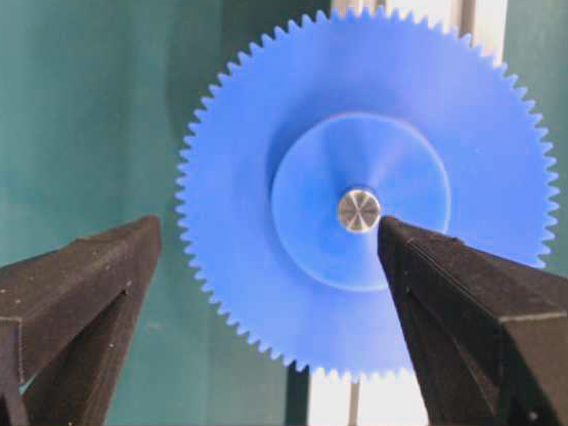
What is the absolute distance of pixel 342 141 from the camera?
0.16m

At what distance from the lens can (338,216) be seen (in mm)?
162

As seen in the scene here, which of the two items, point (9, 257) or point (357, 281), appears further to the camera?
point (9, 257)

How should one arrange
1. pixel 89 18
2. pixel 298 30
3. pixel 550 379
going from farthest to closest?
pixel 89 18, pixel 298 30, pixel 550 379

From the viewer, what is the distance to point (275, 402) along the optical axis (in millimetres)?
236

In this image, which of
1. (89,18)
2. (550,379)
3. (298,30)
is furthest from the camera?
(89,18)

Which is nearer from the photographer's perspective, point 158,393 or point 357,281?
point 357,281

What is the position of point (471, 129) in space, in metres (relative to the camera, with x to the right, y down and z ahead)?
(0.048, -0.021, 0.165)

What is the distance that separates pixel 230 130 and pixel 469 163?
61 millimetres

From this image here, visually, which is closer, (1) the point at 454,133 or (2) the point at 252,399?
(1) the point at 454,133

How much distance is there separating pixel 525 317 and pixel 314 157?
78mm

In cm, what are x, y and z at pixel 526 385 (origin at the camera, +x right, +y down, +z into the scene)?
(3.3, 2.3, 8.8)

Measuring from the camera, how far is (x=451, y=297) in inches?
4.42

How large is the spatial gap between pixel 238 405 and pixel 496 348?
0.16 meters

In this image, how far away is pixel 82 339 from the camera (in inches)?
5.30

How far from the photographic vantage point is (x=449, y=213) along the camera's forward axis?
0.17 meters

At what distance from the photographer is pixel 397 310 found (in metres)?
0.15

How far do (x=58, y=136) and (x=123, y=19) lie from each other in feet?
0.15

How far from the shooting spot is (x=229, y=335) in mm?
238

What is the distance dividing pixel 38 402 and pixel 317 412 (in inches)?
4.41

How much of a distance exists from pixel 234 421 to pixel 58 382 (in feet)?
0.40

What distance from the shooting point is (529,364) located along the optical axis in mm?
88

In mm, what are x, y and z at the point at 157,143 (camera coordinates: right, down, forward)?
(-43, -24, 223)
